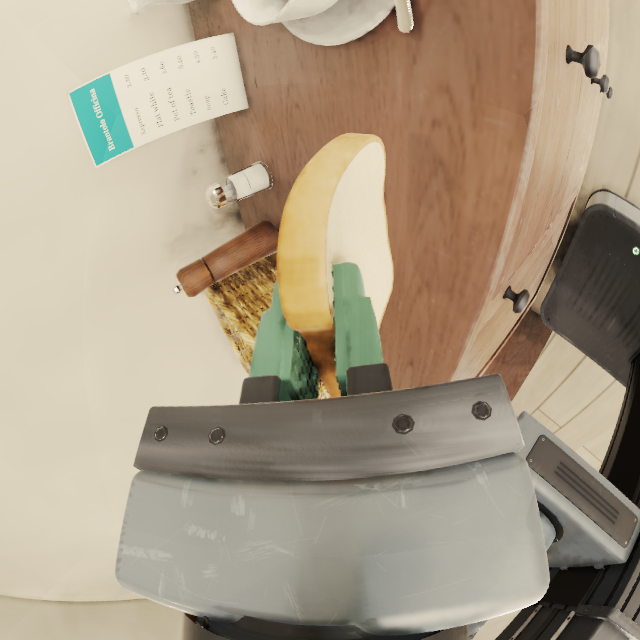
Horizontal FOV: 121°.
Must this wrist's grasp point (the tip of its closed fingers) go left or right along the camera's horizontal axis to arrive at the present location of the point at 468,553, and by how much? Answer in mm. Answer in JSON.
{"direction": "right", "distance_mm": 24}

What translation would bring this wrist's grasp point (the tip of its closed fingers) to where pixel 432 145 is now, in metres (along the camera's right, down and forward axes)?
(0.074, -0.109, 0.039)

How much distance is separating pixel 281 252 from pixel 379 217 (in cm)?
9.6

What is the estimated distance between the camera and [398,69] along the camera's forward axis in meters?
0.147

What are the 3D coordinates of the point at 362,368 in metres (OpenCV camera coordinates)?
(0.011, 0.013, 0.078)

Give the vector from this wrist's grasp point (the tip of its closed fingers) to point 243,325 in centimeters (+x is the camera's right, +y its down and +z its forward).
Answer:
(-11.4, 1.6, 30.2)

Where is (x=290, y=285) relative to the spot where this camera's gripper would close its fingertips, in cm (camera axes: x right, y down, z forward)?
(-1.0, -0.1, -5.2)

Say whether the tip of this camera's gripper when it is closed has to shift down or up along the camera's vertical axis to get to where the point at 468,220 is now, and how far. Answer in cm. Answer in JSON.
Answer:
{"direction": "up", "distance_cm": 6.1}

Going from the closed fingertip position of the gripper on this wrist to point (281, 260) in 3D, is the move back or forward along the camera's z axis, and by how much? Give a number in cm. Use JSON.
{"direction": "back", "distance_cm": 5.3}

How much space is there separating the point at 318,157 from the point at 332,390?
9.9 centimetres

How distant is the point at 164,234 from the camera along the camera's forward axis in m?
0.470

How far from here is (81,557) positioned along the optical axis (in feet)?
2.413

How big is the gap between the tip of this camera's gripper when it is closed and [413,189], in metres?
0.137

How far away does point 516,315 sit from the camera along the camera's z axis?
2.364ft

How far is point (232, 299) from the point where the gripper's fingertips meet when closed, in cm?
36.5

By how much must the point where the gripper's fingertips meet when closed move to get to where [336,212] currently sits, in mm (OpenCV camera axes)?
(3, -28, -33)

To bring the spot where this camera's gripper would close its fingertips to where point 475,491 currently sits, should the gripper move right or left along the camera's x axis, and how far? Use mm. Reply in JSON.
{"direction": "right", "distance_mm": 27}

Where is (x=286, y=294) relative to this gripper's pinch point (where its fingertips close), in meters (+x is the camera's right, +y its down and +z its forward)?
(-0.011, 0.001, -0.051)

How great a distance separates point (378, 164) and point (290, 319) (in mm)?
97

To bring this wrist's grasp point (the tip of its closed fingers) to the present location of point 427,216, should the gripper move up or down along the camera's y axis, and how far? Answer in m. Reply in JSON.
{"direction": "up", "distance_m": 0.071}
